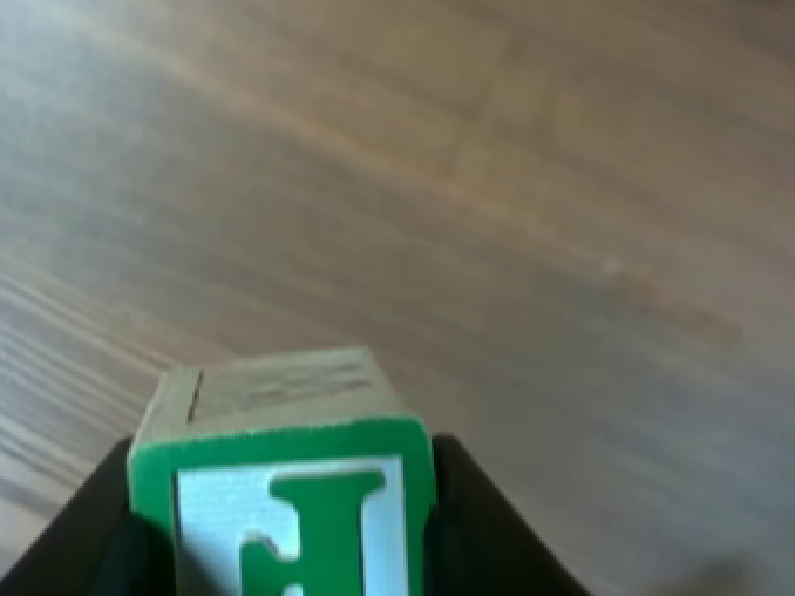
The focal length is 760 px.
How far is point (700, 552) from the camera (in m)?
0.42
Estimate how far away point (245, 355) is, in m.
0.41
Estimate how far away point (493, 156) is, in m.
0.41
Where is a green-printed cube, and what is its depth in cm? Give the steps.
Pixel: (280, 463)
Edges: (130, 490), (432, 490)
Size in pixels = 432 - 130 = 302 px
Real size ≈ 3.1 cm
Depth = focal length * real size / size in pixels = 760 * 3.1 / 302 = 7.8 cm
